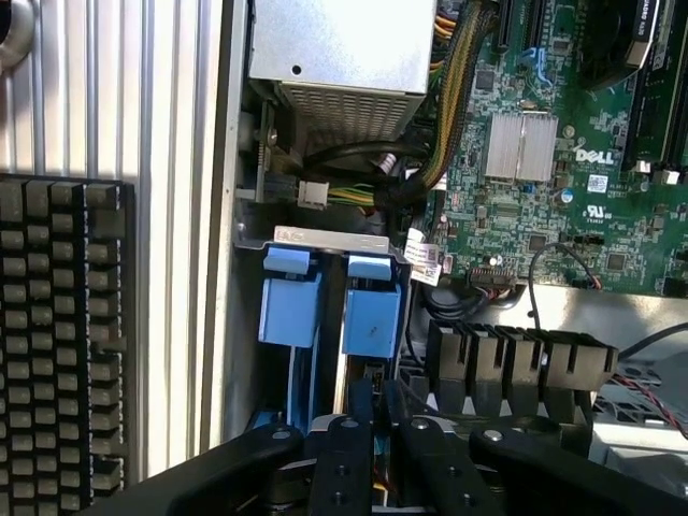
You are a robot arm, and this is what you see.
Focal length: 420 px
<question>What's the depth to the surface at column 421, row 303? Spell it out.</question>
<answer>Three hundred ten millimetres</answer>
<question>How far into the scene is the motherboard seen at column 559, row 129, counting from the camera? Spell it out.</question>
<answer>Two hundred ninety millimetres</answer>
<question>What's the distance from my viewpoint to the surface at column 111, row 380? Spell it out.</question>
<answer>Three hundred eight millimetres</answer>
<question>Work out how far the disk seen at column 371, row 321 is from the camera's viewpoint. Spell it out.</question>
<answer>One hundred sixty-eight millimetres</answer>
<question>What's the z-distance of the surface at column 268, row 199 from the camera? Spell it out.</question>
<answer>One hundred seventy-eight millimetres</answer>
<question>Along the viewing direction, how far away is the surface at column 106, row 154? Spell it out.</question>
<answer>Three hundred twenty millimetres</answer>
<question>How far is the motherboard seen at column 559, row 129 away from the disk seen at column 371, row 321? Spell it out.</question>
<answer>Two hundred seventeen millimetres</answer>
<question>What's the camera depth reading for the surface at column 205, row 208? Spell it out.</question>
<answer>Three hundred twenty-five millimetres</answer>
